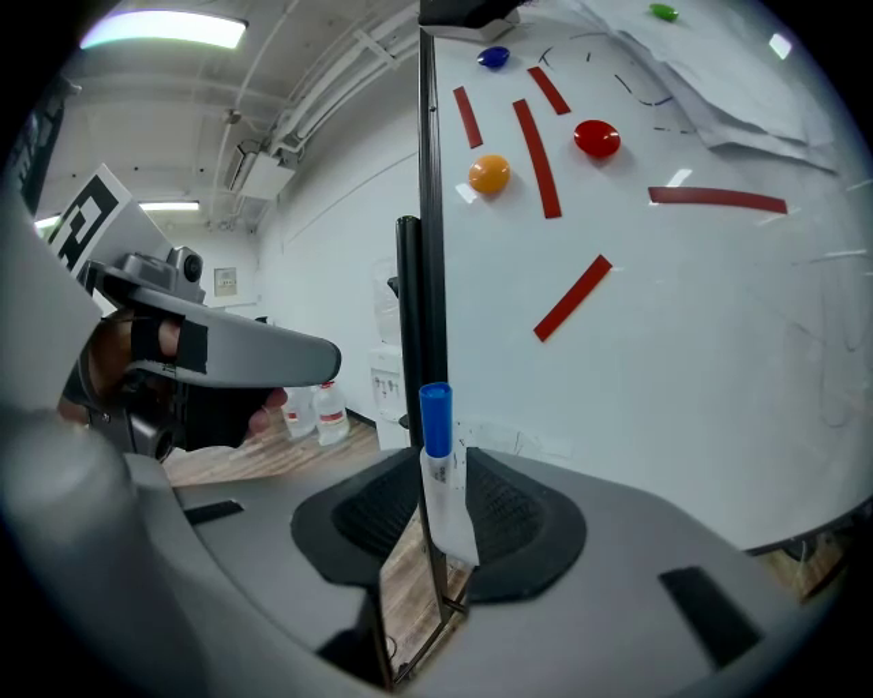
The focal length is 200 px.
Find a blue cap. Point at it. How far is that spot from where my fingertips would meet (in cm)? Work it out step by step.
Where the fingertips would meet: pixel (426, 444), depth ~ 10.7 cm
Blue cap: pixel (434, 396), depth ~ 10.8 cm
Forward = object depth - fingertip depth = 10.8 - 10.7 = 0.1 cm
Right of the fingertips ~ 0.5 cm
Down from the fingertips ~ -2.7 cm
Distance = sqrt(forward**2 + right**2 + down**2) = sqrt(0.1**2 + 0.5**2 + (-2.7)**2) = 2.7 cm
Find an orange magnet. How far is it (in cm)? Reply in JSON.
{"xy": [489, 173], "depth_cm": 11.1}
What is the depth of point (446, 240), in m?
0.148
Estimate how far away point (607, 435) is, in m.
0.110
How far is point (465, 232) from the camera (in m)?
0.139
